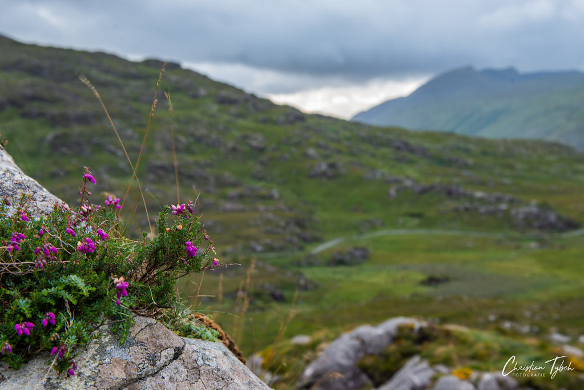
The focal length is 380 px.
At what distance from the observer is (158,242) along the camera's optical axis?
3436 mm

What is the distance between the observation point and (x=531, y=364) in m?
12.8

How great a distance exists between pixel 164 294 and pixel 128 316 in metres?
0.46

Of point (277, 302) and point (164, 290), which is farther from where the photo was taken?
point (277, 302)

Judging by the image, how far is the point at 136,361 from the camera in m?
3.28

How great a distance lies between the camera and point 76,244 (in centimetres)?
337

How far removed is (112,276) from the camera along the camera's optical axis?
10.2 feet

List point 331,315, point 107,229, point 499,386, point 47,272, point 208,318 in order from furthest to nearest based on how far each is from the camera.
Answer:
point 331,315 → point 499,386 → point 208,318 → point 107,229 → point 47,272

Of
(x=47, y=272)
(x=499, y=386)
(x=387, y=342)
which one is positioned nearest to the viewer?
(x=47, y=272)

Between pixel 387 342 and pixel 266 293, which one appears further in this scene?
pixel 266 293

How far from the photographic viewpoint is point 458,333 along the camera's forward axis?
55.4 feet

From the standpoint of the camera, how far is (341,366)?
16359mm

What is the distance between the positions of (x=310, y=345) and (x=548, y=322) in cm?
2922

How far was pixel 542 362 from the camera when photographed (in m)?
12.9

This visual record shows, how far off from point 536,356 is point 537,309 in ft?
127

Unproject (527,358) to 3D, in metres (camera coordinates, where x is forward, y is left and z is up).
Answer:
(13.40, -8.37, -5.82)

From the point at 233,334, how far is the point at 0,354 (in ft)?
12.3

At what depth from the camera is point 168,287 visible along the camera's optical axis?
11.8 feet

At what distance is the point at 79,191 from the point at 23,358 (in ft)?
5.08

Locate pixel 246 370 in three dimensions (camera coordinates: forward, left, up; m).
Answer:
(3.95, 0.48, -1.84)

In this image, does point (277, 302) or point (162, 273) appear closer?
point (162, 273)

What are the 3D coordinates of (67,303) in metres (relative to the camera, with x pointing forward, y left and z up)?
(3.06, 1.82, -0.88)

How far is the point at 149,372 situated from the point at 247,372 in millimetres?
1051
